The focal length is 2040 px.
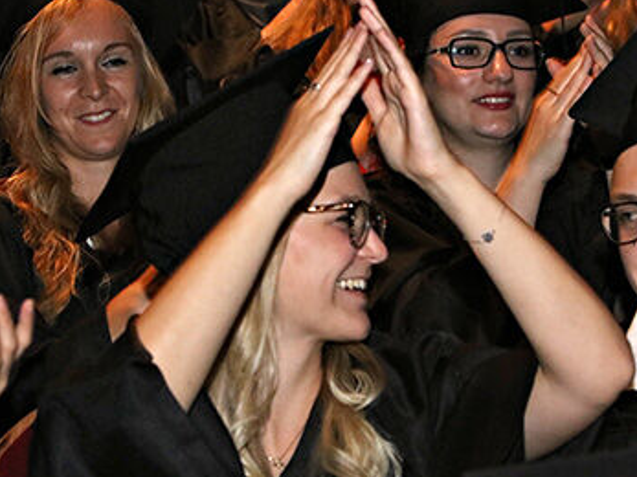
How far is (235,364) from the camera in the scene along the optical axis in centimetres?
366

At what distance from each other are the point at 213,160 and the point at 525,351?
2.19ft

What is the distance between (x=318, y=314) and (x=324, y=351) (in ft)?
0.49

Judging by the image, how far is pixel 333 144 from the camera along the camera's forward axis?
3740 mm

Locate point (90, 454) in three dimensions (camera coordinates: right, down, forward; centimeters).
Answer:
(-38, 36, 339)

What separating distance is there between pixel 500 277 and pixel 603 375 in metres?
0.25

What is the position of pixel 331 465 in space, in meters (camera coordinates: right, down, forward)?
(0.02, 0.40, 3.62)

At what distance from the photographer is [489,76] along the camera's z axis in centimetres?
526

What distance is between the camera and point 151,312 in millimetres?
3436

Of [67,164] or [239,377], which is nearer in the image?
[239,377]

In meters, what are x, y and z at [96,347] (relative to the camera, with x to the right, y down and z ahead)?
(-0.44, 0.22, 4.06)

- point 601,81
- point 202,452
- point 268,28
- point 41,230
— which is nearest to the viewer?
point 202,452

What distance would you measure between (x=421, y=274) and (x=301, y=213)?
53.6 inches

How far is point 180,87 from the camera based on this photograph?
6.09m

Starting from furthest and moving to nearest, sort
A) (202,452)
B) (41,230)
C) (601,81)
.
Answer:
(41,230) → (601,81) → (202,452)

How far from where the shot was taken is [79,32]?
5129 millimetres

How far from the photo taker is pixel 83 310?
478cm

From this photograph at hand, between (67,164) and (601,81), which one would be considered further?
(67,164)

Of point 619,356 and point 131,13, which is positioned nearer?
point 619,356

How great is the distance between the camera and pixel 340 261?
12.1 feet

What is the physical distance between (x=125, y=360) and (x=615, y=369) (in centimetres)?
84

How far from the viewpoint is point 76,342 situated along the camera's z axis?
4.16 meters

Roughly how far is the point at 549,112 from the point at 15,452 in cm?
159
